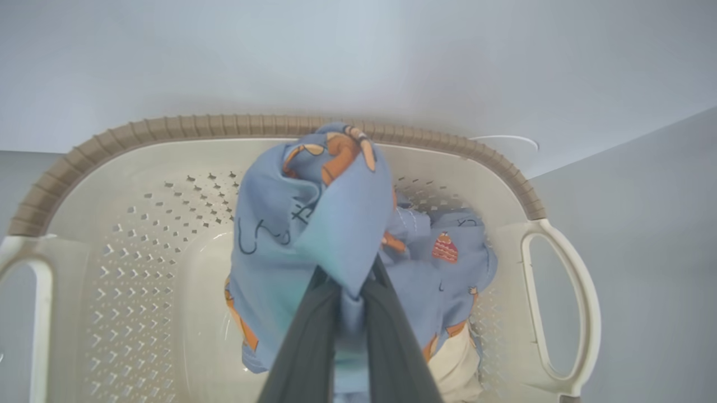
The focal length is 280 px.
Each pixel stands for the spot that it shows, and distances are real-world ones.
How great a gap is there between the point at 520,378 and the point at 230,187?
0.767ft

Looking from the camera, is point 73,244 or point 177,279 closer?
point 73,244

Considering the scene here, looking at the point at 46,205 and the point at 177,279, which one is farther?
the point at 177,279

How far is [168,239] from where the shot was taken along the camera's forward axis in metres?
0.200

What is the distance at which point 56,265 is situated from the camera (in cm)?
12.7

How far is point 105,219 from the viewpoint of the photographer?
147 mm

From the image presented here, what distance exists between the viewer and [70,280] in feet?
0.446

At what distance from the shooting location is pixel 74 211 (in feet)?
0.432

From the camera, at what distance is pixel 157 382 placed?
20.2cm

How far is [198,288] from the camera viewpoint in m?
0.250

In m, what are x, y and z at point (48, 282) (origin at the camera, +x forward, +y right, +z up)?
(0.125, -0.149, -0.042)

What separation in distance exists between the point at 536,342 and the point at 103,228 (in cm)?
27.0

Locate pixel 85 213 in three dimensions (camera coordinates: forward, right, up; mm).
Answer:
(137, -140, -9)

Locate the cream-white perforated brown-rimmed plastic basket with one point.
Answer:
(168,126)

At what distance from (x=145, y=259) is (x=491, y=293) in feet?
0.824

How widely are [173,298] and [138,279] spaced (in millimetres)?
51

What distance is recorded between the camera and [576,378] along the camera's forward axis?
0.156m

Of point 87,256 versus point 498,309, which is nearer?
point 87,256
